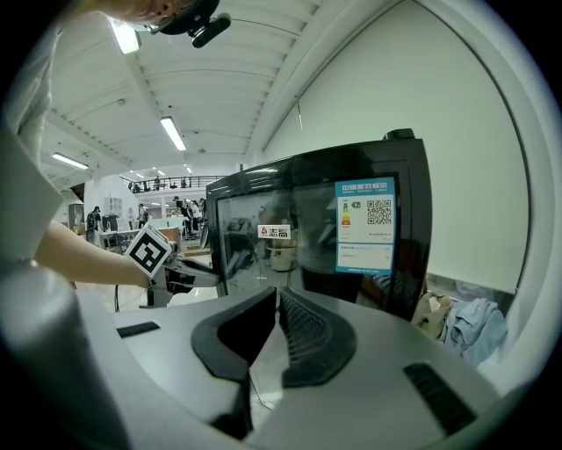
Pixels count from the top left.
Query: How far is the label @ (364, 224) from where the picture was taken?
Result: approximately 0.4 feet
Query: What's the difference between how far the spot at pixel (348, 105) is and how far the spot at pixel (335, 267) is from the camera?
Result: approximately 2.2 feet
Query: Is the spot at pixel (232, 266) nearer to the camera than the spot at pixel (254, 139), or the other way round?
Result: the spot at pixel (232, 266)
Query: Give the depth of the spot at pixel (268, 158) relative to the camera.
Result: approximately 9.0 feet
Query: Give me the depth of the spot at pixel (270, 123).
Result: approximately 6.7 feet
Query: Find the depth of the spot at pixel (199, 158).
Result: approximately 10.6 feet
